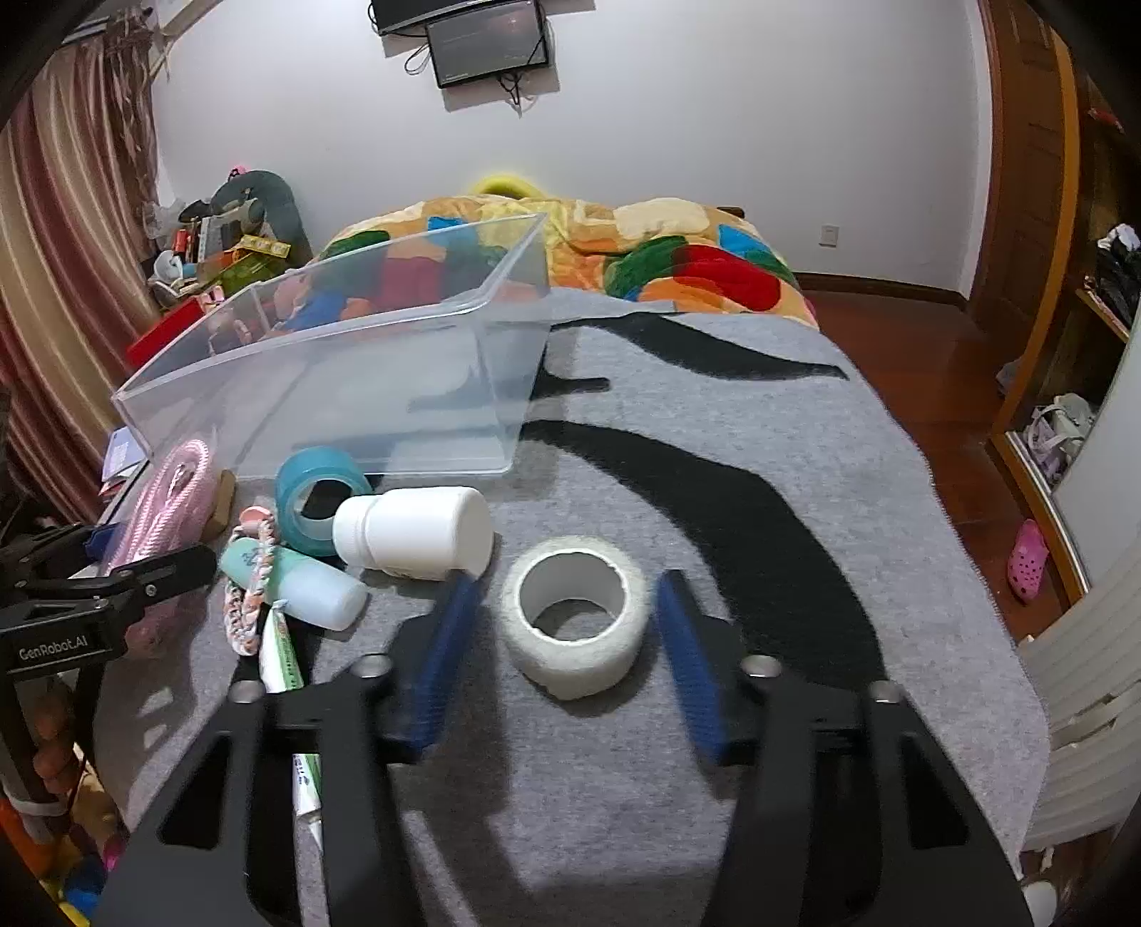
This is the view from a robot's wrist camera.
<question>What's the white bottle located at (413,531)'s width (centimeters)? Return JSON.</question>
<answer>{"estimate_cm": 2.8}</answer>
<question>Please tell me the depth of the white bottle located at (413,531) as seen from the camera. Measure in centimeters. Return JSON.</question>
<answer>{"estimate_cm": 12.2}</answer>
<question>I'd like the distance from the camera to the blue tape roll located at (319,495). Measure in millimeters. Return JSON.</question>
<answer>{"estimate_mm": 181}</answer>
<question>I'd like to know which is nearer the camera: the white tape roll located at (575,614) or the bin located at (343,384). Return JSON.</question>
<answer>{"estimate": "white tape roll"}</answer>
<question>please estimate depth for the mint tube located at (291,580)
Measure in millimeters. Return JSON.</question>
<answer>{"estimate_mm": 127}</answer>
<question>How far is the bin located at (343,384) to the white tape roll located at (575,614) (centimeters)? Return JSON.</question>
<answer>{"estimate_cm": 11.6}</answer>
